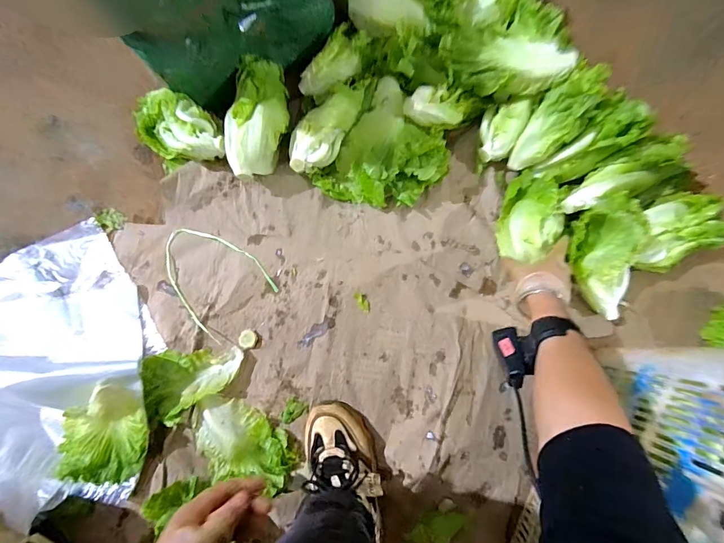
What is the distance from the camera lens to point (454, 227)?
0.65 meters

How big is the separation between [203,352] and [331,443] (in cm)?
25.6

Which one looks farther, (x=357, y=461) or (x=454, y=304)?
(x=454, y=304)

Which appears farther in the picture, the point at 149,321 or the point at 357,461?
the point at 149,321

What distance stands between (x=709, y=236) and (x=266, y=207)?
0.74 metres

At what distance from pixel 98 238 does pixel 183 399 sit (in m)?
0.32

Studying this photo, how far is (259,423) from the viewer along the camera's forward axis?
1.908 feet

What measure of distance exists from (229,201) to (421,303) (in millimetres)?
386

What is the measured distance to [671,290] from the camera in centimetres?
63.4

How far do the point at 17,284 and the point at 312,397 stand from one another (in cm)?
51.9

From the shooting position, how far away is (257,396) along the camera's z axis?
1.965 ft

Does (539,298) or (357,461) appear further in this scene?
(357,461)

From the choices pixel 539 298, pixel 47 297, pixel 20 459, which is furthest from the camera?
pixel 47 297

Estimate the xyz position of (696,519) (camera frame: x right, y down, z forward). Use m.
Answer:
(0.297, 0.220, 0.321)

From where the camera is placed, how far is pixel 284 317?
24.45 inches

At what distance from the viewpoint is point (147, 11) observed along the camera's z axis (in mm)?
468

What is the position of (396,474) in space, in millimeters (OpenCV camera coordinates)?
(56, 324, 575)

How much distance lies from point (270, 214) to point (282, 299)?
154mm

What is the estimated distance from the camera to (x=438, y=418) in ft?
1.90

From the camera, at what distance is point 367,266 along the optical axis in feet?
2.09

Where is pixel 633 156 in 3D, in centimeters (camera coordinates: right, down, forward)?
(43.3, -18.3, 57.7)

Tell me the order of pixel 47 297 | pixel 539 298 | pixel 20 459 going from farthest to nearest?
pixel 47 297 > pixel 20 459 > pixel 539 298

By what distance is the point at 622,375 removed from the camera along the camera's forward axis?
493mm
